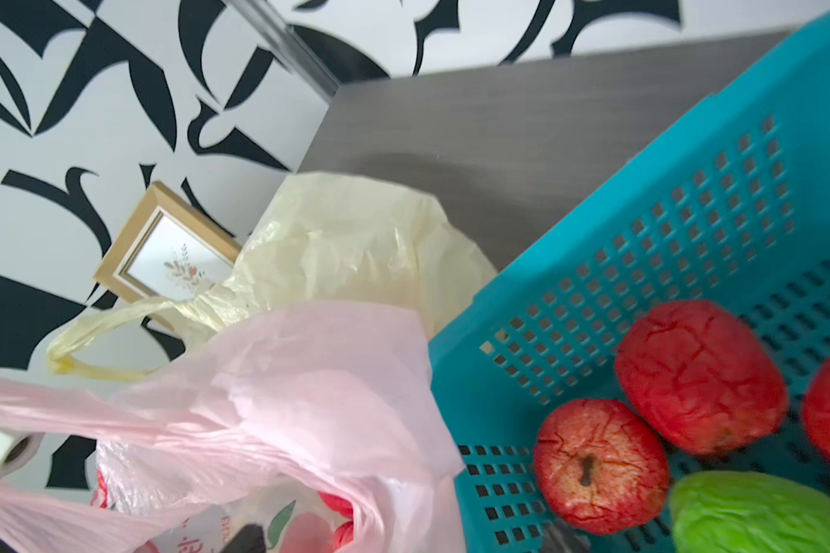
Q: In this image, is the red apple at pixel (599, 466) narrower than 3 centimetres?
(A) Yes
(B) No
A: B
